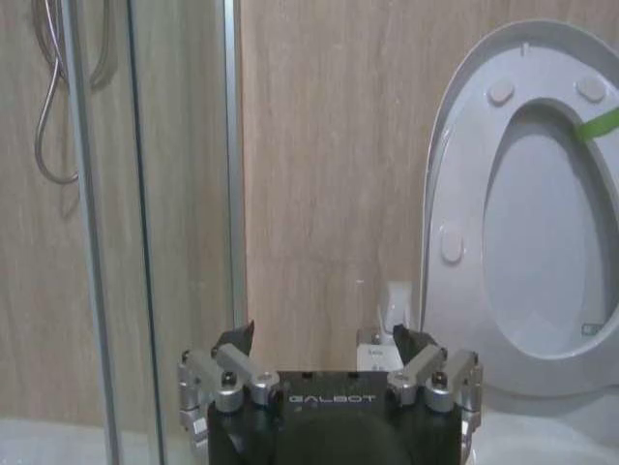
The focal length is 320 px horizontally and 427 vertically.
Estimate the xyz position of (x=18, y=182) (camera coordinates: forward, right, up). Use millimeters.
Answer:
(901, -842, 118)

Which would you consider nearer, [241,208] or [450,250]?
[450,250]

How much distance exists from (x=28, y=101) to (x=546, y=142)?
124.5cm

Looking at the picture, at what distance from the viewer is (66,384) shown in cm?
98.1

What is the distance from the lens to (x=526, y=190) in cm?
53.7

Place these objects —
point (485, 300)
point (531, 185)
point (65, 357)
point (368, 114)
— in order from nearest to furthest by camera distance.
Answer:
point (485, 300) < point (531, 185) < point (368, 114) < point (65, 357)

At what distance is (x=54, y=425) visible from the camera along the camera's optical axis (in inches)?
40.07

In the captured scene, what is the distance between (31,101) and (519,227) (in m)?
1.212

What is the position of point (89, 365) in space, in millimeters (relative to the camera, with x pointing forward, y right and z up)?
(968, -688, -299)

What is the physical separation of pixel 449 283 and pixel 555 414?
0.903 ft

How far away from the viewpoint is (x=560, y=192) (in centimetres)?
52.7

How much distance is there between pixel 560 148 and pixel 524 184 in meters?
0.072

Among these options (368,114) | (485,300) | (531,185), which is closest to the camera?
(485,300)

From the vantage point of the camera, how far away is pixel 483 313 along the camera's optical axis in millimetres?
476

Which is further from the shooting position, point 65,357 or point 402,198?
point 65,357

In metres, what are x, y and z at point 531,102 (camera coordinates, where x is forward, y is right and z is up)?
(0.520, 0.370, 0.170)

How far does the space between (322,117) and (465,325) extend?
522 mm

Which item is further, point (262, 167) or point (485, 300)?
point (262, 167)

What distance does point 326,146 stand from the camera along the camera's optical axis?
0.821m

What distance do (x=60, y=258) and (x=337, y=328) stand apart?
2.720 feet

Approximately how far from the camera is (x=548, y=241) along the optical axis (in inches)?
20.94

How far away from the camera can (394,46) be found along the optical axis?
2.624 ft

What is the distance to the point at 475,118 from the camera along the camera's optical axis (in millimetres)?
531
